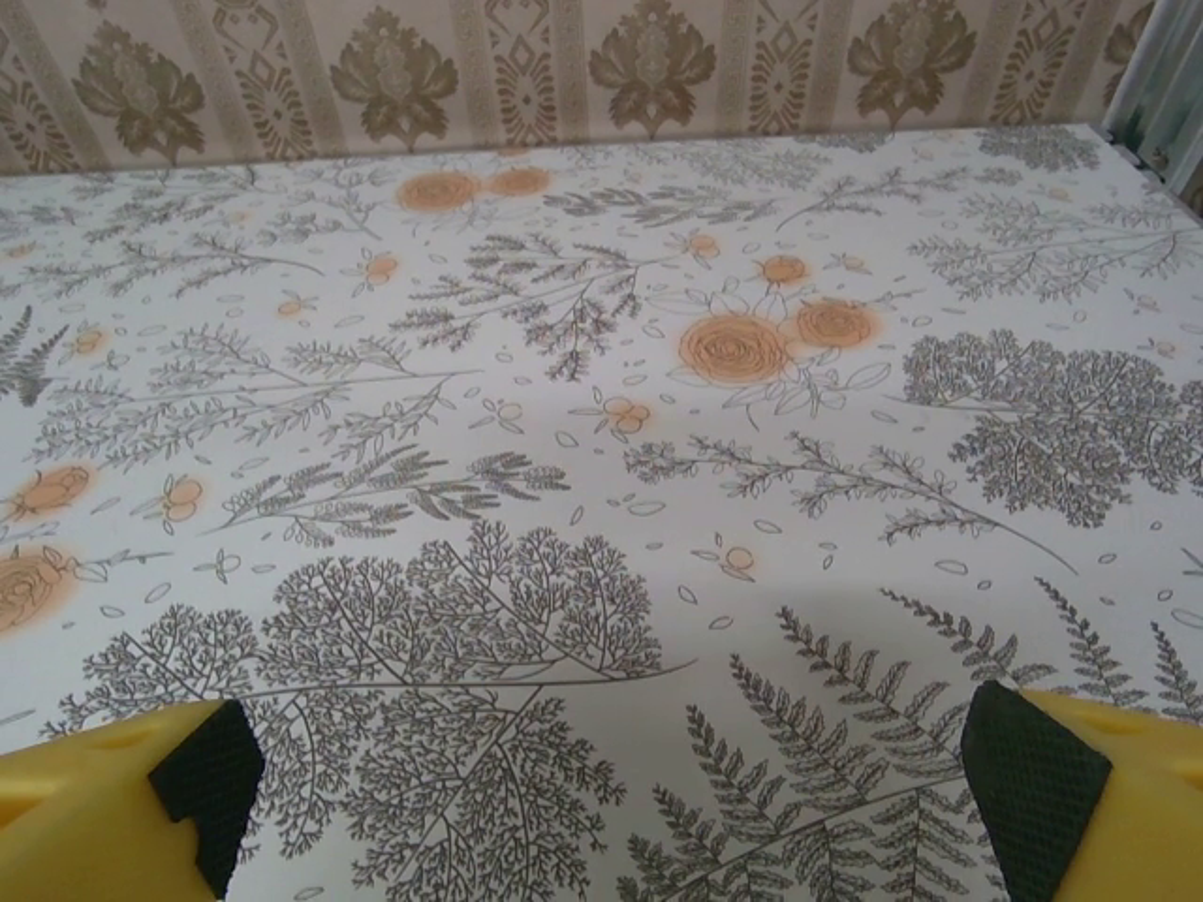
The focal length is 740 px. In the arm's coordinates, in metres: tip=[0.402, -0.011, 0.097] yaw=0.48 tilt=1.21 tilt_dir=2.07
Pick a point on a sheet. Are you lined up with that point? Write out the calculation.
Sheet: pixel (608, 502)
Spot straight below the gripper: (631, 898)
Offset right in the image ≈ -0.004 m
Offset up in the image ≈ 0.108 m
Image right, in the arm's axes = (cos(yaw), sin(yaw)) = (cos(0.48), sin(0.48)) = (0.887, 0.462)
Image up, in the arm's axes = (-sin(yaw), cos(yaw)) = (-0.462, 0.887)
Move = offset right × image right + offset up × image up = -0.004 × (0.887, 0.462) + 0.108 × (-0.462, 0.887) = (-0.053, 0.094) m
Goal = tip + move = (0.402, -0.011) + (-0.053, 0.094) = (0.349, 0.083) m
Distance to move = √((-0.053)² + 0.094²) = 0.108 m
Lined up (within 0.02 m)? 0.108 ≥ 0.02, so no
